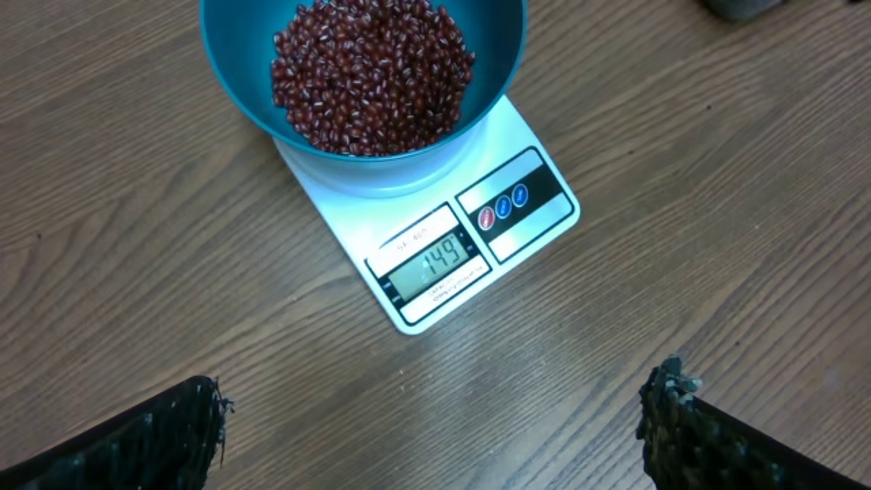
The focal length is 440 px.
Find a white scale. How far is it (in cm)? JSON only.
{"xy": [440, 217], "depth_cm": 29.3}
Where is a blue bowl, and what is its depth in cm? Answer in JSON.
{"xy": [240, 22], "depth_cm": 24.4}
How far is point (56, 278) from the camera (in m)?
0.29
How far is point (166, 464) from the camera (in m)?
0.08
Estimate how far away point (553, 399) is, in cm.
30.1
